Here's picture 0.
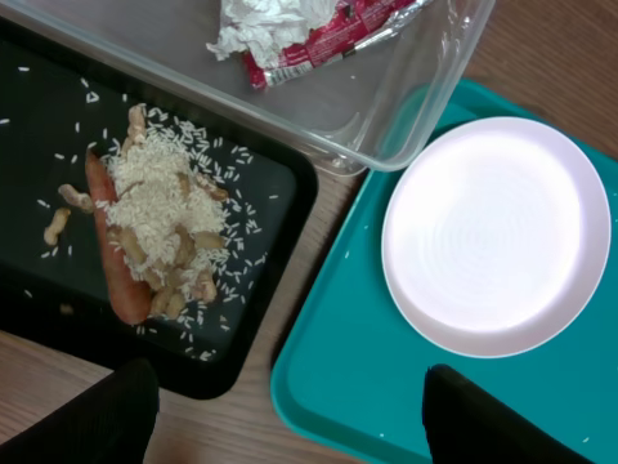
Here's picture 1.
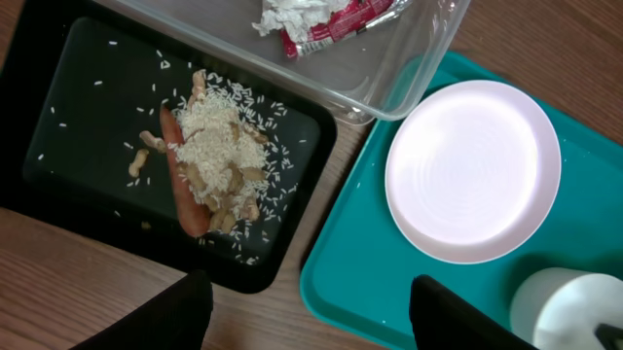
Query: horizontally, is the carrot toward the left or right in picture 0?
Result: Left
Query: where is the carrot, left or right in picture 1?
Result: Left
